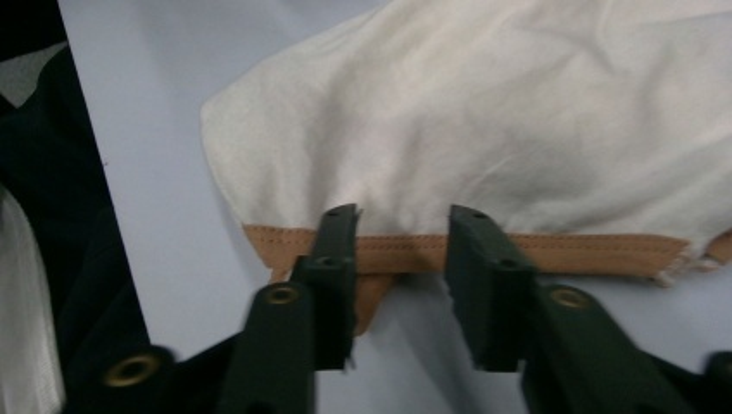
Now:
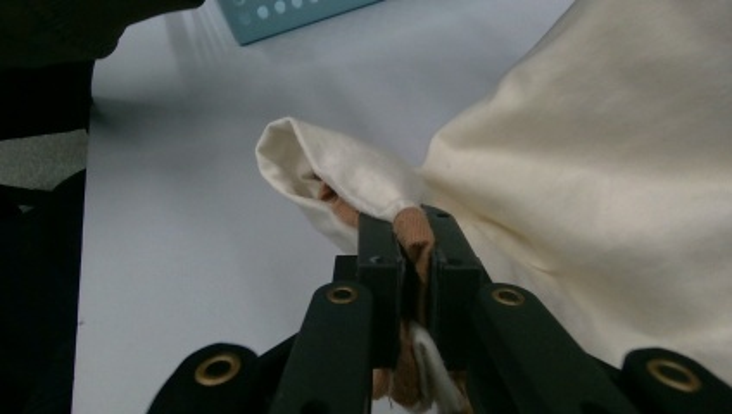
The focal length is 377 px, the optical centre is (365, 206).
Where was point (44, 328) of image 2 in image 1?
[76, 200]
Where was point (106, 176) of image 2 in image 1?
[86, 35]
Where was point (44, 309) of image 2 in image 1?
[70, 184]
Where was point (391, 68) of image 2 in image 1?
out of view
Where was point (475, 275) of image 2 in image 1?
on the gripper
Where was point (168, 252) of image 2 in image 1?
[168, 93]
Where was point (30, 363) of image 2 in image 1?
[74, 228]
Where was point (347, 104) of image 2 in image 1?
out of view
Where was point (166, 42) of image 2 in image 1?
out of view
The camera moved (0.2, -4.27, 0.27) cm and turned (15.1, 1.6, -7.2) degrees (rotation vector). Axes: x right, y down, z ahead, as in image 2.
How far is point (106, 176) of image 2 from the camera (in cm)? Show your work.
Same point in image 1: (86, 35)
Lens distortion: small
Without the rotation = (86, 35) rotated by (-15.1, -1.6, 7.2) degrees = (111, 111)
Disparity in y = 111 - 176 = -65 px
Pixels from centre = 111 - 206 = -95 px
Depth = (focal length × move down - pixels from centre × move ahead) / disparity = (377 × (-4.27) - (-95) × 0.27) / (-65) = (-1609.79 - (-25.65)) / (-65) = -1584.14 / (-65) = 24.4 cm
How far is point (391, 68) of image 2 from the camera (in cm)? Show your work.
Same point in image 1: out of view, so can't triangulate
Depth ≈ 27.6 cm
